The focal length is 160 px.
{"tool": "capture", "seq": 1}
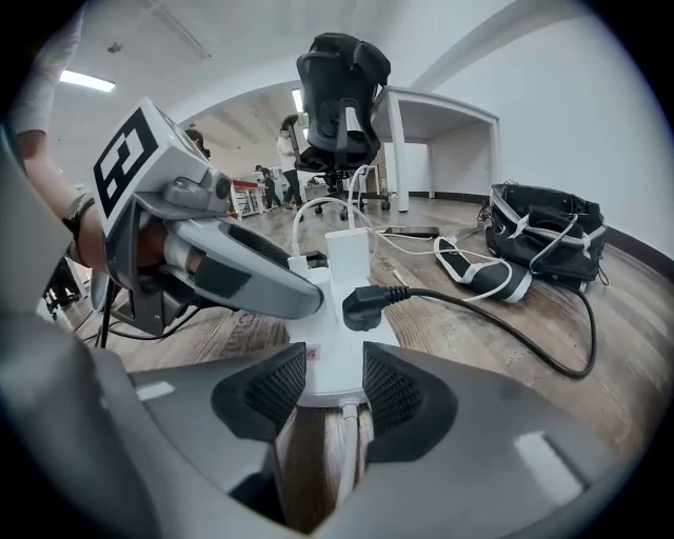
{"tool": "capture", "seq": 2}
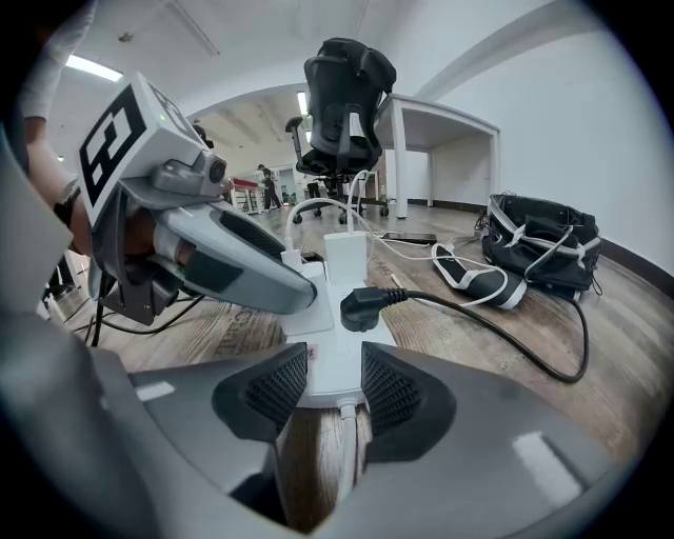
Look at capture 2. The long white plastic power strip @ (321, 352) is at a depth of four inches.
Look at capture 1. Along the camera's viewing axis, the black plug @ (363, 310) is five inches out.
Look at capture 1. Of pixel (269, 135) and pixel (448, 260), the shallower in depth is pixel (448, 260).
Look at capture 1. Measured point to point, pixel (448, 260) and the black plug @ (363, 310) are eight inches apart.
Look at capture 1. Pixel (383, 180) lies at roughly one hundred ten inches from the camera.
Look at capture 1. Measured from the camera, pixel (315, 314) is five inches away.
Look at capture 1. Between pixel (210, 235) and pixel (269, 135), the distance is two hundred seventy-eight inches.
